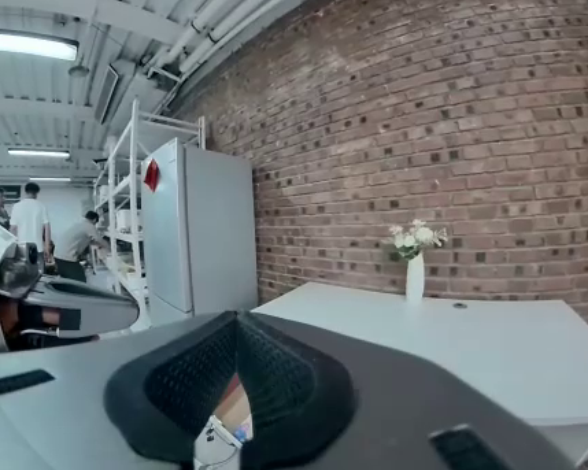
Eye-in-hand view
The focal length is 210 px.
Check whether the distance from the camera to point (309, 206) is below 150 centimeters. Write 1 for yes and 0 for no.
1
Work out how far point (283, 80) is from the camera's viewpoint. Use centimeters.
Looks like 113.0 centimeters.
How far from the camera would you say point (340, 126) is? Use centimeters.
Roughly 100.2 centimeters.
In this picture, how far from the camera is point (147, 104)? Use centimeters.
Its depth is about 176.5 centimeters.
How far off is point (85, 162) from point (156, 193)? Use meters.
approx 4.840 meters
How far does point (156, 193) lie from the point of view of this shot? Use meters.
That's 0.926 meters.
